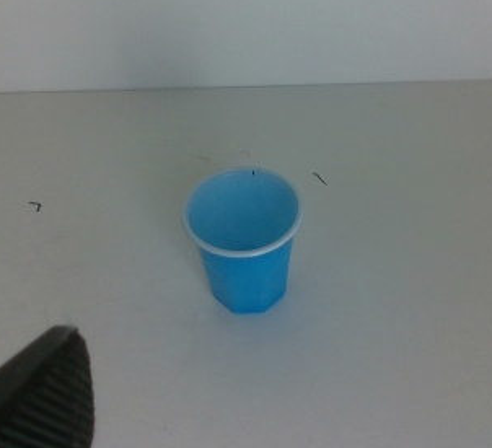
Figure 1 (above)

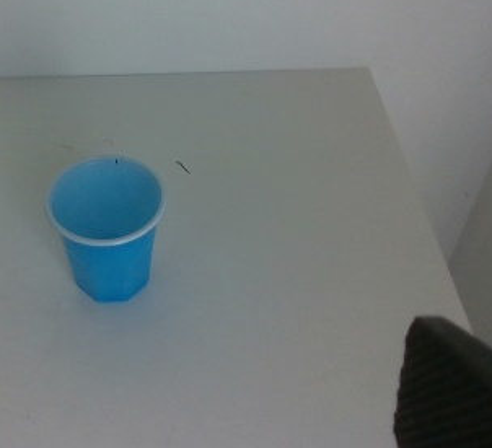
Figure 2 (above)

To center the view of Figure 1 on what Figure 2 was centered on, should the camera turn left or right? right
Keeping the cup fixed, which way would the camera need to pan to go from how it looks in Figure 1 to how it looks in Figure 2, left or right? right
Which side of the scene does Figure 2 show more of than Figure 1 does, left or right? right
